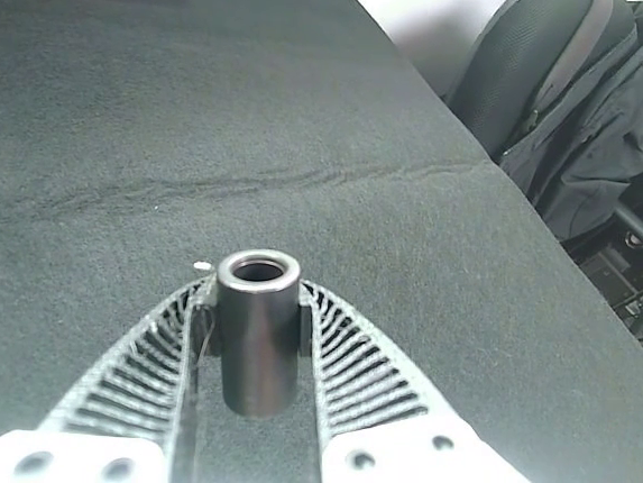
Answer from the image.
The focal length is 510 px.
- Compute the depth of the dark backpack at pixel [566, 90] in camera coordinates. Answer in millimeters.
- ~709 mm
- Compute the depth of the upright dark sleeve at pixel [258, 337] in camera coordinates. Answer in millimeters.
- ~119 mm
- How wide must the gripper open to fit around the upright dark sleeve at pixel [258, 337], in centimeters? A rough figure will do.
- ~2 cm
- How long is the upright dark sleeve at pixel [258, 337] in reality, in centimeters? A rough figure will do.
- ~4 cm
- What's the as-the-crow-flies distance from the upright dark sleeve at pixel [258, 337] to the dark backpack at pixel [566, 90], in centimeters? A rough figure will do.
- ~74 cm
